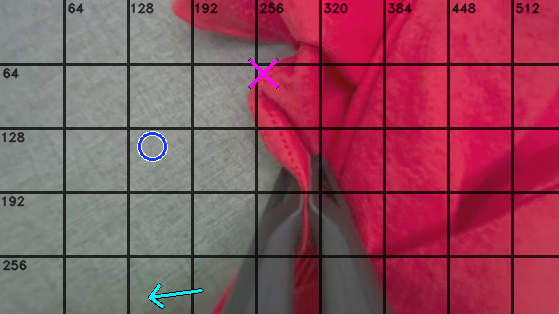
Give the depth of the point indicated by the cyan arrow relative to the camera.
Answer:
8.8 cm
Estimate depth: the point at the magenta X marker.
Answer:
9.5 cm
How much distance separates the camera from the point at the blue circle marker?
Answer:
9.6 cm
